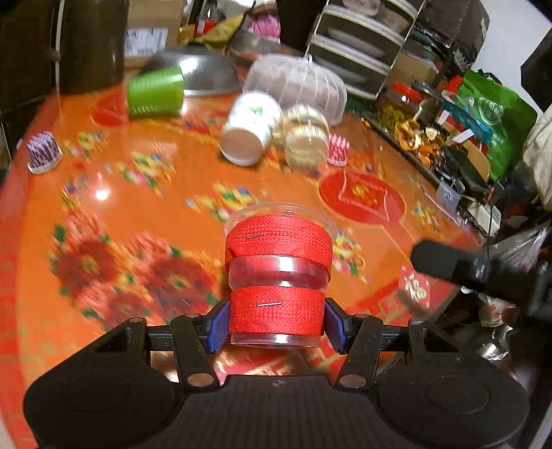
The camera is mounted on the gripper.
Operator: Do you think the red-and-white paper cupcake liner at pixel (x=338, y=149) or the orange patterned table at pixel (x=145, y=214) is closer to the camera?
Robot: The orange patterned table
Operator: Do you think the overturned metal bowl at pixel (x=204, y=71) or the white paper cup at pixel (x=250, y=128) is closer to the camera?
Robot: The white paper cup
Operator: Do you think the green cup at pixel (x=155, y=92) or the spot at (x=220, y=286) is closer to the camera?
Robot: The spot at (x=220, y=286)
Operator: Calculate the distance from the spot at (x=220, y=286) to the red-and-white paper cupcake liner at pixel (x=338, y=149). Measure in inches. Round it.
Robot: 11 in
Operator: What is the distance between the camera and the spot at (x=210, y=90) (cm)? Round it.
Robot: 43 cm
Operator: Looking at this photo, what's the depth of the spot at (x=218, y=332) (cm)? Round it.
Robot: 11 cm
